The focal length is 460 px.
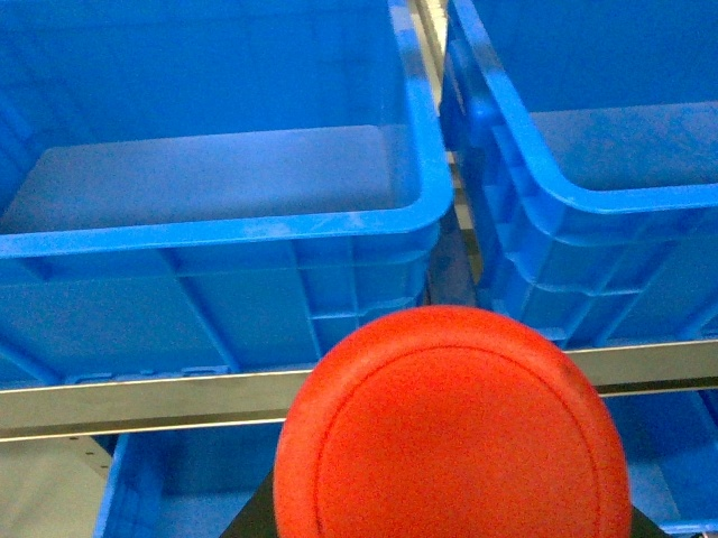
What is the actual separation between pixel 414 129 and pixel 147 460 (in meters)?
0.705

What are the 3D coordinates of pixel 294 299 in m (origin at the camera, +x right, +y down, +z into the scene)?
(-0.042, 0.010, 0.257)

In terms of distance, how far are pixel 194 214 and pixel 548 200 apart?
35.0 centimetres

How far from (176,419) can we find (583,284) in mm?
321

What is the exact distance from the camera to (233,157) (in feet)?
1.626

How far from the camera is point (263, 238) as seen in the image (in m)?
0.205

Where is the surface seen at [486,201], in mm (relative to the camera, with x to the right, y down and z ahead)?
(85, -59, 333)

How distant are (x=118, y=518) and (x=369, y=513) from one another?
73.5cm

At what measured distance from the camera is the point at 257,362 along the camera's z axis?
0.319 metres

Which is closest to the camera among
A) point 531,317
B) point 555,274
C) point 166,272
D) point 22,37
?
point 166,272

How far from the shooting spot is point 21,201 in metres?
0.468

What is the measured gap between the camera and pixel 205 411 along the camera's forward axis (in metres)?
0.359

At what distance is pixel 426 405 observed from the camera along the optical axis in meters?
0.073

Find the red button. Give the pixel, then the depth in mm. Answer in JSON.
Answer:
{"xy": [451, 432], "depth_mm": 72}

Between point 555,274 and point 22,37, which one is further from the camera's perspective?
point 22,37

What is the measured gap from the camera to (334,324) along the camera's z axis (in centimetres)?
28.1

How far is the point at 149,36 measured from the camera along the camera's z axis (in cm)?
42.7

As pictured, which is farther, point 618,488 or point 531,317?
point 531,317
